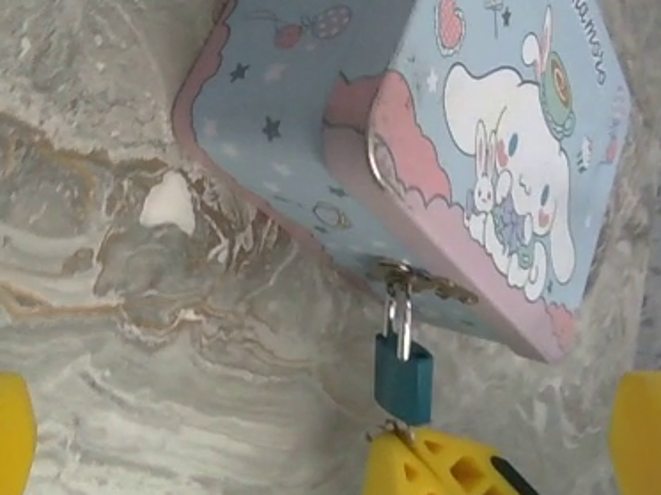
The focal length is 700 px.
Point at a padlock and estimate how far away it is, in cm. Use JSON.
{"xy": [404, 362], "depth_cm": 23.1}
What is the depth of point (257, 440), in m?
0.258
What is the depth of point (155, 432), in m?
0.219
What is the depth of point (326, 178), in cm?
18.3
